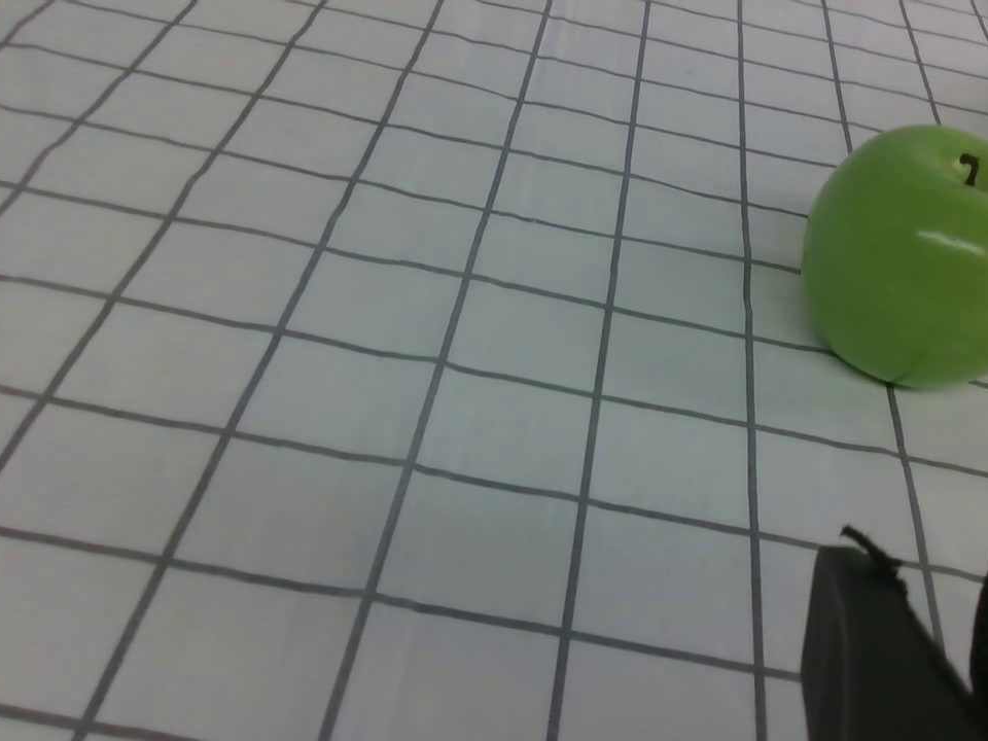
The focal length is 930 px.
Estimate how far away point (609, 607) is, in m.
0.229
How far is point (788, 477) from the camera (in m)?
0.268
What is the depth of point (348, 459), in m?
0.244
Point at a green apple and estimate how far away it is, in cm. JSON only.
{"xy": [942, 240], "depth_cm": 25.9}
